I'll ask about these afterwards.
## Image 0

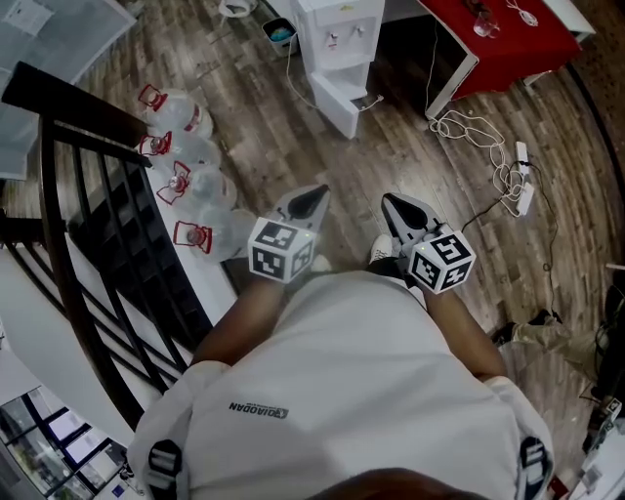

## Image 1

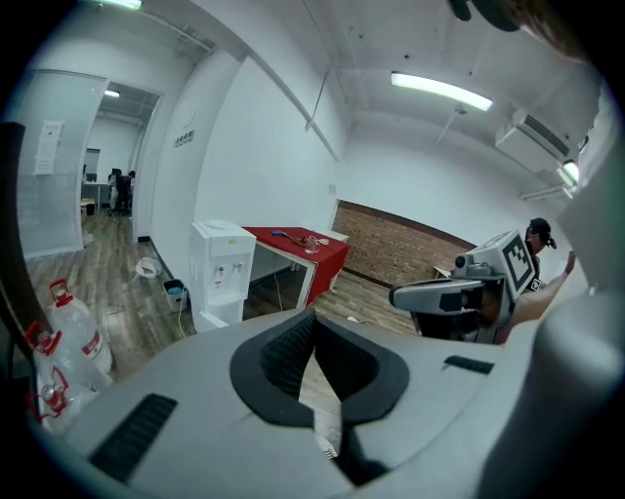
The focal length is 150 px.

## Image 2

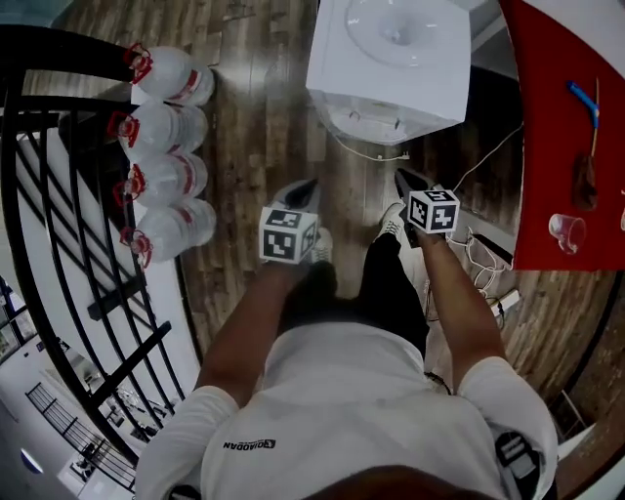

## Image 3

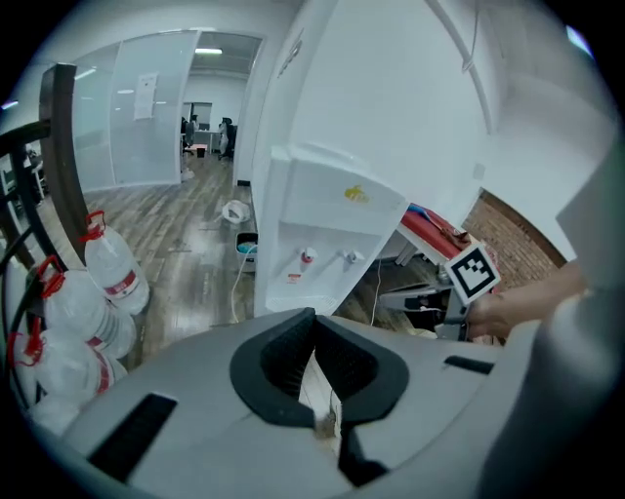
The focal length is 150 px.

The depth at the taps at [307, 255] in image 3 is 0.28 m.
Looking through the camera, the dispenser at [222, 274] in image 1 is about 0.74 m away.
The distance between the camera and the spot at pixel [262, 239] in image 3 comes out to 0.26 m.
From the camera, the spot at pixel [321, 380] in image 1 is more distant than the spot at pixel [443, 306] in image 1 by 0.72 m.
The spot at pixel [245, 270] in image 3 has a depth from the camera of 0.99 m.
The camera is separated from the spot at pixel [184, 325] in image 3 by 0.59 m.
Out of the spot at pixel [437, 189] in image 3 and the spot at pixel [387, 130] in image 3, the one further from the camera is the spot at pixel [437, 189] in image 3.
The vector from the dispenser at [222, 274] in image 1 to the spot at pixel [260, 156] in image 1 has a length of 1.05 m.
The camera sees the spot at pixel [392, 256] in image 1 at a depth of 2.76 m.
